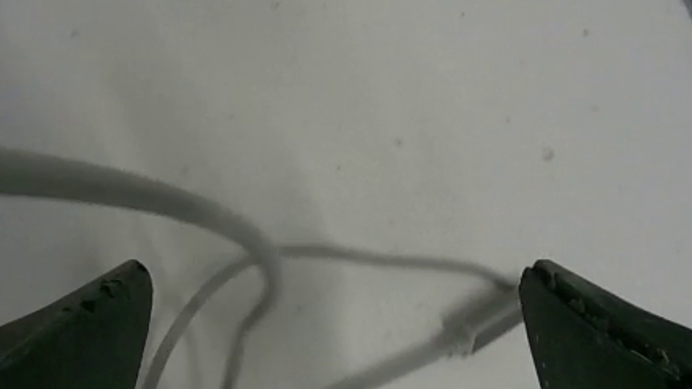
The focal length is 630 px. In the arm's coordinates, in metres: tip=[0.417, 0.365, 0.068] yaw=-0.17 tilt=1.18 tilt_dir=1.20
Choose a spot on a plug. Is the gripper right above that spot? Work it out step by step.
Plug: pixel (481, 327)
Going straight down, the gripper lands at: (233, 309)
Error right in the image: about 0.105 m
Error up in the image: about -0.004 m
Image right, in the arm's axes = (cos(yaw), sin(yaw)) = (cos(-0.17), sin(-0.17)) = (0.986, -0.169)
Image up, in the arm's axes = (-sin(yaw), cos(yaw)) = (0.169, 0.986)
Move = error right * image right + error up * image up = 0.105 * (0.986, -0.169) + (-0.004) * (0.169, 0.986) = (0.103, -0.022) m
New position = tip + move = (0.417, 0.365) + (0.103, -0.022) = (0.520, 0.343) m
Length of the move = sqrt(0.103^2 + (-0.022)^2) = 0.105 m
Lined up (within 0.02 m)? 0.105 >= 0.02, so no
